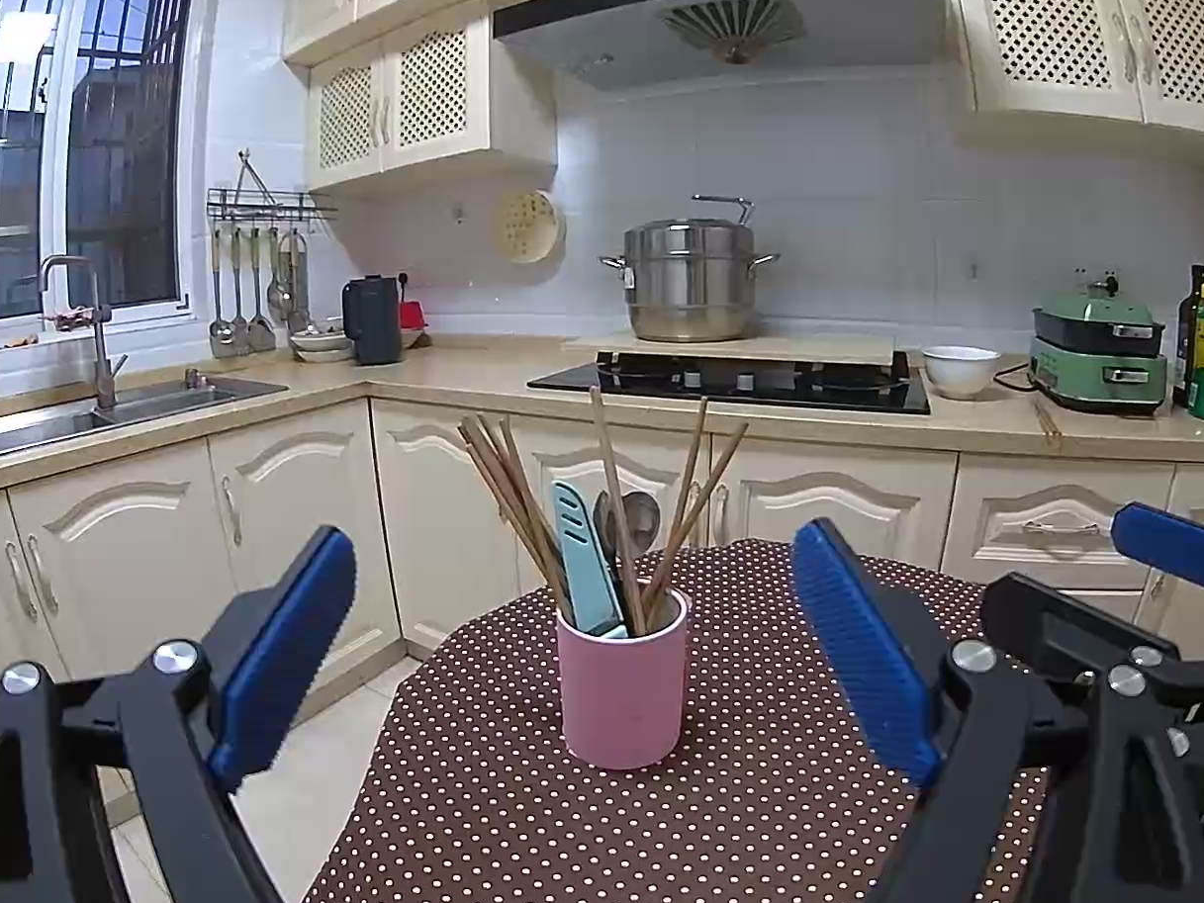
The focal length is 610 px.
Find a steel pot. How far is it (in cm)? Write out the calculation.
Pixel: (684, 269)
Opposite edges: (629, 313), (753, 248)
Size in the image = sqrt((753 - 629)^2 + (313 - 248)^2) = 140 px
Actual size ≈ 28.8 cm
Depth = focal length * actual size / size in the image = 610 * 28.8 / 140 = 125.5 cm
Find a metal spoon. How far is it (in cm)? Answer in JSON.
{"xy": [260, 335], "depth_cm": 166.0}
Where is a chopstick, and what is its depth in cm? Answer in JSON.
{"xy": [628, 586], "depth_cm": 38.2}
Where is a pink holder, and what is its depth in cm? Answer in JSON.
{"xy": [623, 688], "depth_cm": 32.3}
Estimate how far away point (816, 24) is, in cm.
110.5
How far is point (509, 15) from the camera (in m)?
1.122
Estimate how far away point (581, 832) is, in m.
0.278
